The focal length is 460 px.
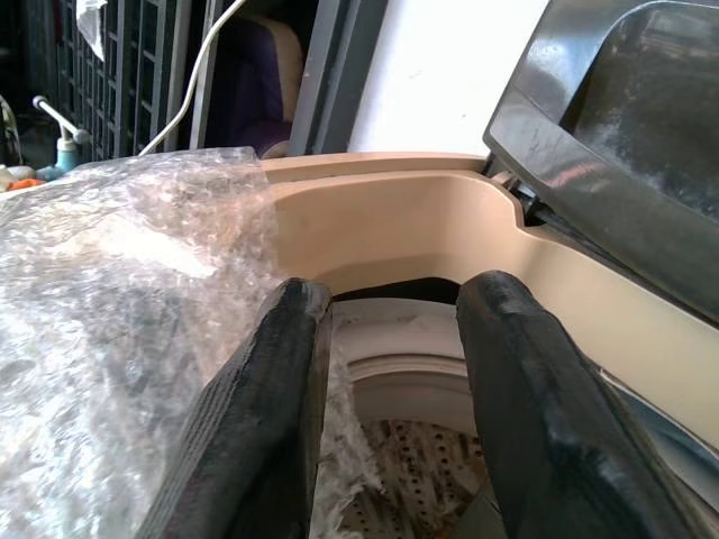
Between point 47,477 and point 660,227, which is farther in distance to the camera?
point 660,227

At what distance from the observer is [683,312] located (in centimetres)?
30.8

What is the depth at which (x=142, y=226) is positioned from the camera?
0.586ft

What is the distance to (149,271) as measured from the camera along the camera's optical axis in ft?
0.533

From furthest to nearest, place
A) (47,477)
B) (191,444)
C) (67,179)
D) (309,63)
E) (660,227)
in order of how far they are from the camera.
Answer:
(309,63) → (660,227) → (67,179) → (47,477) → (191,444)

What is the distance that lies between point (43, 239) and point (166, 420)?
0.316 feet

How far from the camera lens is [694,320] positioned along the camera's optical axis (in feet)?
0.995

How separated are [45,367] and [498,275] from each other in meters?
0.121

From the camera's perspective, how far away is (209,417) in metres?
0.061

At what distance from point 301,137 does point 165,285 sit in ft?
2.302

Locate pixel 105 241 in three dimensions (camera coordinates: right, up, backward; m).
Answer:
(-0.095, 0.008, -0.170)

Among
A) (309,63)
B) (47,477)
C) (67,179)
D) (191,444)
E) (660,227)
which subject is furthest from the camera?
(309,63)

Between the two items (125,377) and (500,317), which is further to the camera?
(125,377)

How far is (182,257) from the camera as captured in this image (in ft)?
0.568

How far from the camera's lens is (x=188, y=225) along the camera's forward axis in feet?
0.613

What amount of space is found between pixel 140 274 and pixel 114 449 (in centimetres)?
6.5

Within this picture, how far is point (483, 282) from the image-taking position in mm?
97

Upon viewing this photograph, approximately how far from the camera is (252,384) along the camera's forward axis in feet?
0.205

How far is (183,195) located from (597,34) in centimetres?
30.3

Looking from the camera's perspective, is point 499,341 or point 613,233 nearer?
point 499,341

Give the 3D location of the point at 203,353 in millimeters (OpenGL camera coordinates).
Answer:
(-48, -28, -141)

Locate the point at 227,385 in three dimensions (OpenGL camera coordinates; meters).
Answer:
(-0.018, -0.017, -0.063)
